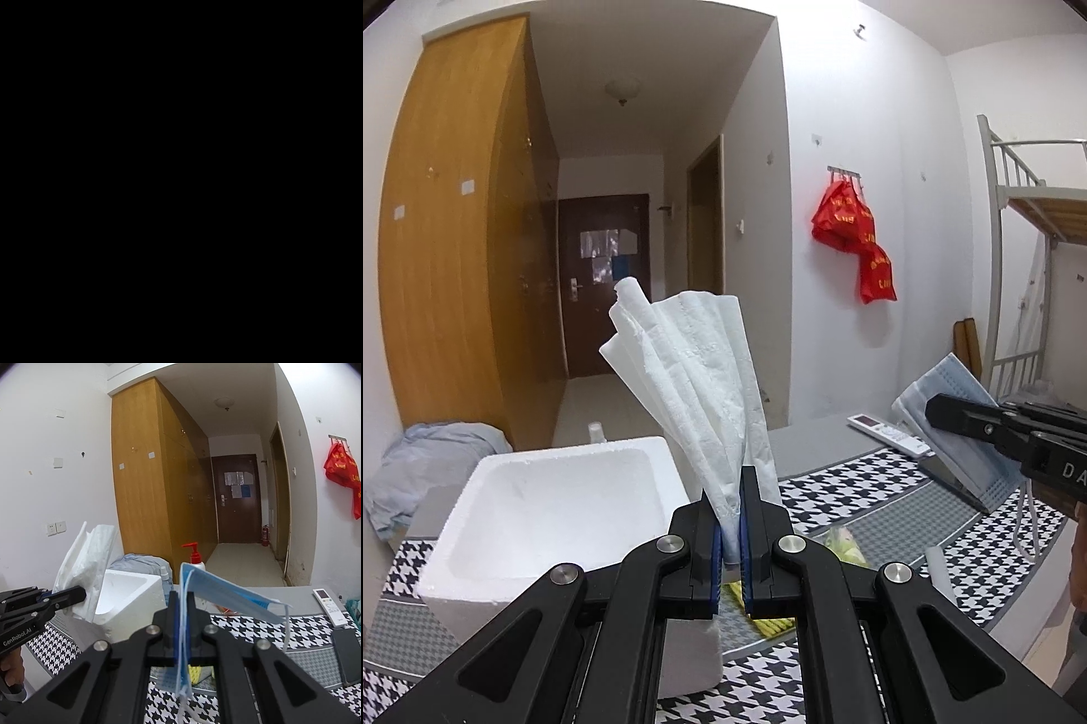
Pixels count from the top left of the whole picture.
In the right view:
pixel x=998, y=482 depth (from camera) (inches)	5
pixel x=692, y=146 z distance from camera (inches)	101
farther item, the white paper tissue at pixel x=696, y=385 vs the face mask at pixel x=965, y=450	face mask
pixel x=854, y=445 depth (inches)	23
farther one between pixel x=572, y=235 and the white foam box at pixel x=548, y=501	pixel x=572, y=235
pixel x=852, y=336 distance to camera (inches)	64
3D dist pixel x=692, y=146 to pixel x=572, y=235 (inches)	65
